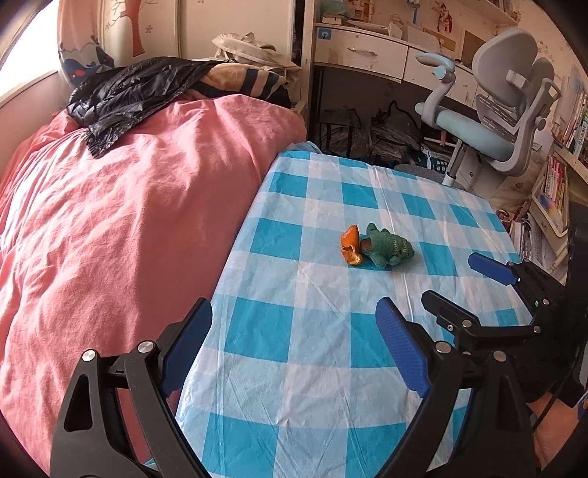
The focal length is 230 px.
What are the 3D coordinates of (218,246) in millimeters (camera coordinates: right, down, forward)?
(-84, 9, 248)

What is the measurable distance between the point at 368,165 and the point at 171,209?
34.6 cm

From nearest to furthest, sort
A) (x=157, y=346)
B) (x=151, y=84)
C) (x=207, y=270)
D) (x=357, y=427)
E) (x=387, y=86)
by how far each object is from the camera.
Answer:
(x=157, y=346) → (x=357, y=427) → (x=207, y=270) → (x=151, y=84) → (x=387, y=86)

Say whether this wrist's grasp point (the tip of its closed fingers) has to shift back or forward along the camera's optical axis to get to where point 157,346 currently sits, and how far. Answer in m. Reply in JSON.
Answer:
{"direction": "back", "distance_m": 0.062}

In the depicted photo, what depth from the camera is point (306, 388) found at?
15.4cm

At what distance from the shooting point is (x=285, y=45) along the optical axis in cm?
69.6

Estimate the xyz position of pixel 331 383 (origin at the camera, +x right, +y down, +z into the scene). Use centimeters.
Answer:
(3.2, 11.9, 15.8)

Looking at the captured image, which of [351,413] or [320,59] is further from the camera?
[320,59]

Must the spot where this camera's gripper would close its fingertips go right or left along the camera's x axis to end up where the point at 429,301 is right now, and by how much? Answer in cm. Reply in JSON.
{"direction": "right", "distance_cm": 10.3}

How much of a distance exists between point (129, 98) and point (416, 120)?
63.35 inches

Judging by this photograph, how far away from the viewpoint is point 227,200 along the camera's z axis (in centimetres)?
28.6

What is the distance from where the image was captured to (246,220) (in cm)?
28.2

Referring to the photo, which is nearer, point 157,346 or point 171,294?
point 157,346

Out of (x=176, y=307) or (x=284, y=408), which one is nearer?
(x=284, y=408)

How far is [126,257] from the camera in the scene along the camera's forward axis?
175mm

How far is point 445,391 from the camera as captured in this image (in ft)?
0.150

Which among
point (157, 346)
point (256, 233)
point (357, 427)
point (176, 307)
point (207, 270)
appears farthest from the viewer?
point (256, 233)

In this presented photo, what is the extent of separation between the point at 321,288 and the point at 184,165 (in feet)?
0.801

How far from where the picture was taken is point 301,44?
0.692 metres

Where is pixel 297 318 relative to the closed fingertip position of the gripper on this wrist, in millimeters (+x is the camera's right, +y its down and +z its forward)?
(5, 38, 68)

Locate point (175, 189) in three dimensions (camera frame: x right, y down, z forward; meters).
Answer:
(-0.142, -0.060, 0.243)

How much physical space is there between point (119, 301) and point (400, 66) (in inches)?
45.77

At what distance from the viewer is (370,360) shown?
0.172 m

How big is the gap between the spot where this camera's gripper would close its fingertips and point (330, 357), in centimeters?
8.6

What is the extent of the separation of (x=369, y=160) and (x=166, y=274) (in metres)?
1.324

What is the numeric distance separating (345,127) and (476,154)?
2.438 ft

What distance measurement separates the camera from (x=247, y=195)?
316 mm
